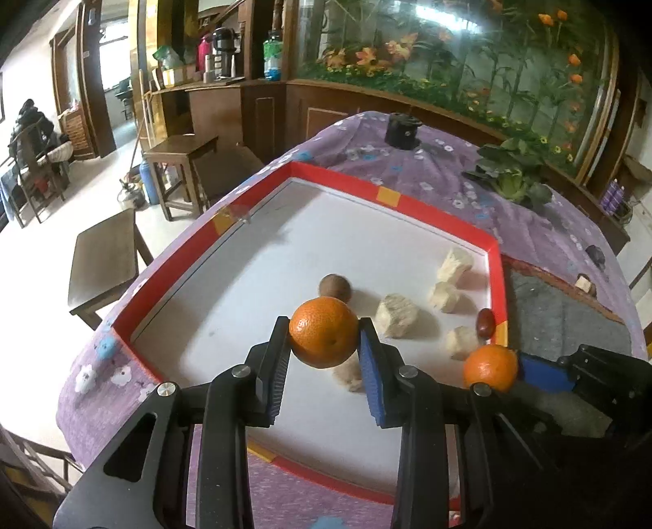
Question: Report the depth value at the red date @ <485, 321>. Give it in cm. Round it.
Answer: around 18 cm

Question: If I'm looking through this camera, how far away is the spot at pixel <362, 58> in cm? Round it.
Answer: around 93 cm

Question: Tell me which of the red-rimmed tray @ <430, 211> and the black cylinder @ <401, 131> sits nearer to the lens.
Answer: the red-rimmed tray

